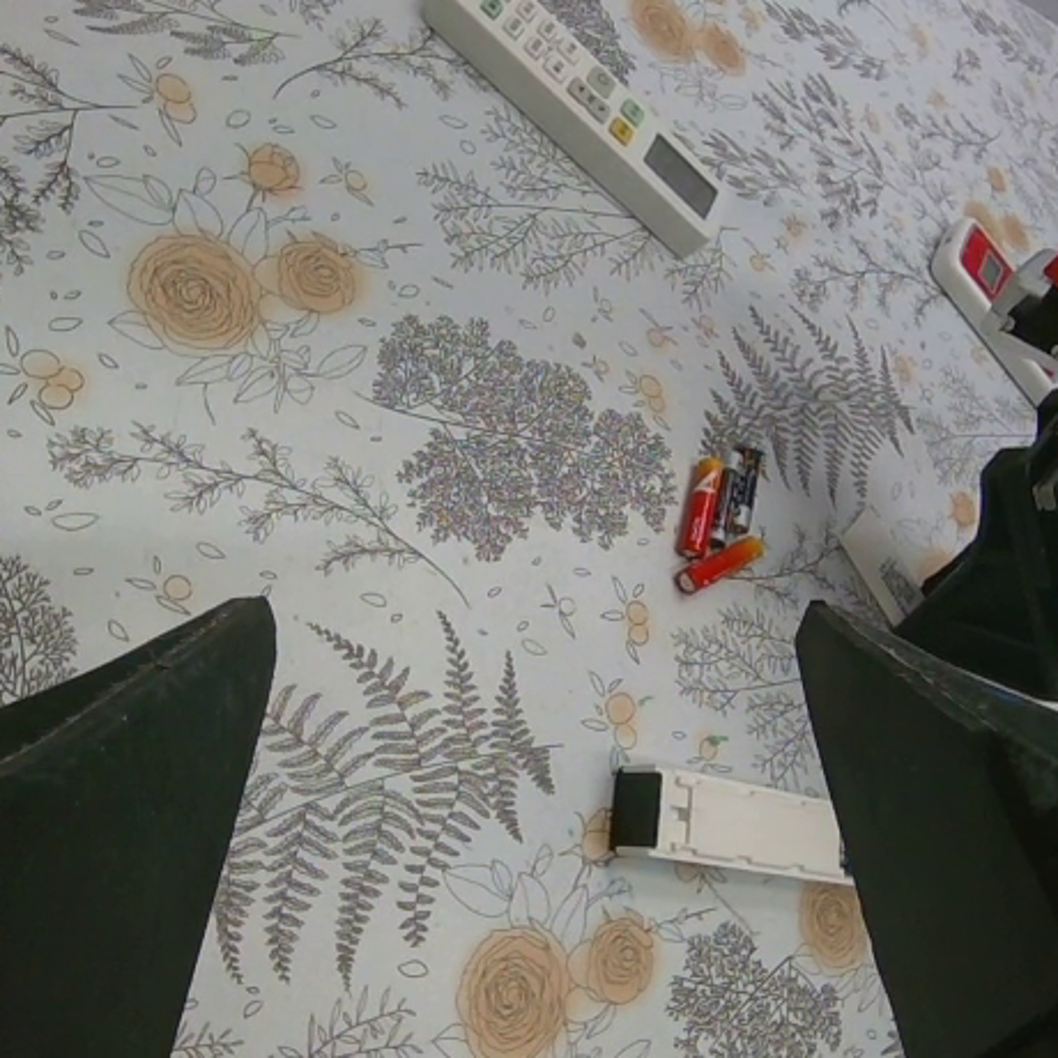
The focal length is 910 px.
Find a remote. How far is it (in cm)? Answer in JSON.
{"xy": [479, 10], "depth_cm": 34.7}
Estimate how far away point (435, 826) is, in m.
0.275
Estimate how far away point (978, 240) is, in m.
0.526
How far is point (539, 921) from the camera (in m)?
0.285
